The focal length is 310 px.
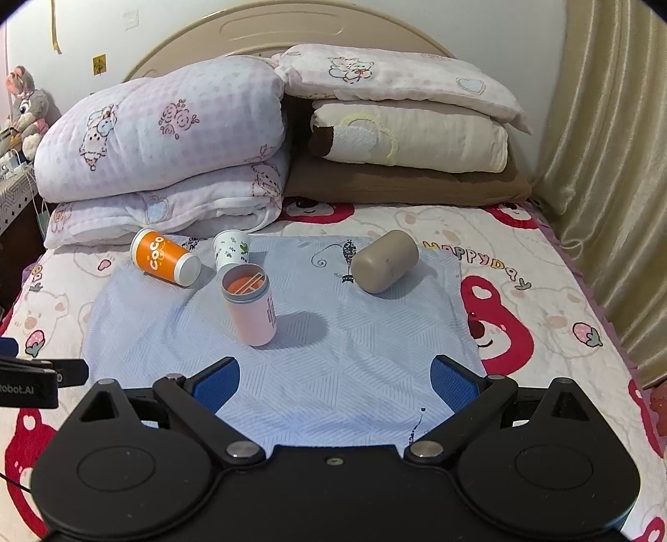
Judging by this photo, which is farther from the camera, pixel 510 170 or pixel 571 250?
pixel 571 250

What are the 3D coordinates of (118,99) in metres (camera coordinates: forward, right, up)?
(0.477, -0.487, 0.430)

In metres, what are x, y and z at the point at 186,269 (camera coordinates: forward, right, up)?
(0.499, -0.257, 0.036)

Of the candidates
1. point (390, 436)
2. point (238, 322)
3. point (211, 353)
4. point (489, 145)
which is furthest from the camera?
point (489, 145)

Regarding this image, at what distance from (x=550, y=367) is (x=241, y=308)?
1.655 feet

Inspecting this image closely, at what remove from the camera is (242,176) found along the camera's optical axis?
1.955 feet

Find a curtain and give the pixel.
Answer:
(613, 166)

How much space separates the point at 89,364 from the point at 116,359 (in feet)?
0.200

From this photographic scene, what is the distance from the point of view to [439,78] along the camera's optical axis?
56.5cm

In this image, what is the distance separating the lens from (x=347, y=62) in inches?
23.25

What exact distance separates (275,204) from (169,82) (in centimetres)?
36.8

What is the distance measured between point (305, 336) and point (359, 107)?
49.8 cm

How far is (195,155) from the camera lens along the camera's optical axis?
0.516 metres

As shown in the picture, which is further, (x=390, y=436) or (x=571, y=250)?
(x=571, y=250)

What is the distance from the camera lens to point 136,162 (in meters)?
0.497

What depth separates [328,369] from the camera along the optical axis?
0.421 meters

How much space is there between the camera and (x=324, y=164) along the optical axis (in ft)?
2.267

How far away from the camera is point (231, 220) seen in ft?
2.066
